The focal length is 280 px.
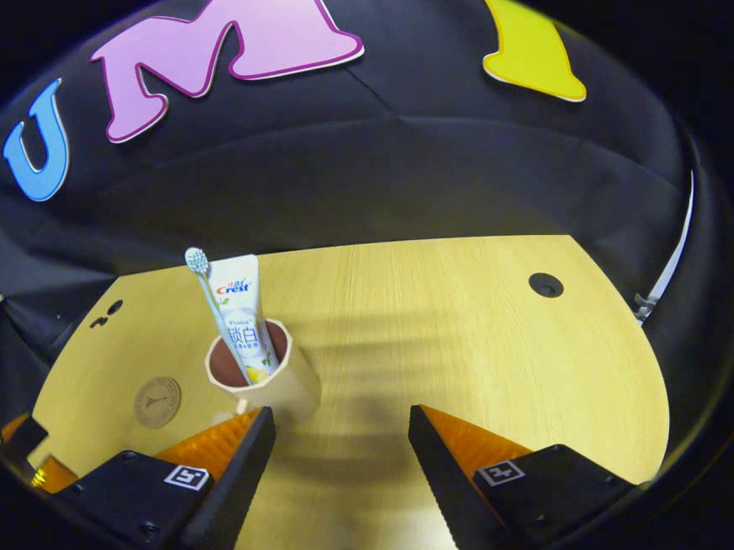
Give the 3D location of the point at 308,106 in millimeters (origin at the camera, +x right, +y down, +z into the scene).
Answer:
(-60, -222, 251)

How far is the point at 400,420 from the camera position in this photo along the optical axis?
0.216 metres

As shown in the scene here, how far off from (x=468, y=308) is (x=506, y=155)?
0.241 m

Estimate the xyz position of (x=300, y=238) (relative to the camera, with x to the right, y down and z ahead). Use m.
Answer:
(-0.109, -0.069, 0.437)

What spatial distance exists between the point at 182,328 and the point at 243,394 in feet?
0.916

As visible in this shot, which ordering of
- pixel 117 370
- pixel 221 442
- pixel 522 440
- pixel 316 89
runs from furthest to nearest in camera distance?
pixel 117 370, pixel 316 89, pixel 522 440, pixel 221 442

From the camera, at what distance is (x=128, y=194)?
1.002 ft

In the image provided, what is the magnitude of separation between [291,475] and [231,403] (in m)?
0.117

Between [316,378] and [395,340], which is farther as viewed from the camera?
[395,340]

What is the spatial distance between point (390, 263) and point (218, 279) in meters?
0.271

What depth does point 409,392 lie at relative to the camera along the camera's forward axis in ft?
0.788

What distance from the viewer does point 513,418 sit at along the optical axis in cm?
19.6

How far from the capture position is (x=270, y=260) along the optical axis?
0.468 metres

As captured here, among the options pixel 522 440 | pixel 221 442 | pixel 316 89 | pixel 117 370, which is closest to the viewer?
pixel 221 442

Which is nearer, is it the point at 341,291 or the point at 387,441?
the point at 387,441

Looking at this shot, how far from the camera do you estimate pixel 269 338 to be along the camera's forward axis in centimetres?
20.8

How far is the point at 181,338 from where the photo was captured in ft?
1.091

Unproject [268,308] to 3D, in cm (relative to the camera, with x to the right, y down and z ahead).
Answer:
(-14.0, 5.4, 36.7)

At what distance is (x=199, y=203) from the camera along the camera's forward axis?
1.161 feet

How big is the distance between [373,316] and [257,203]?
24.9 cm

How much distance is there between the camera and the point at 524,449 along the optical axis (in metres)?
0.076

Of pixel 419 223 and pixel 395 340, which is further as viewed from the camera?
pixel 419 223

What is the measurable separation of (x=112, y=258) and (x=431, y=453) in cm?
75.8
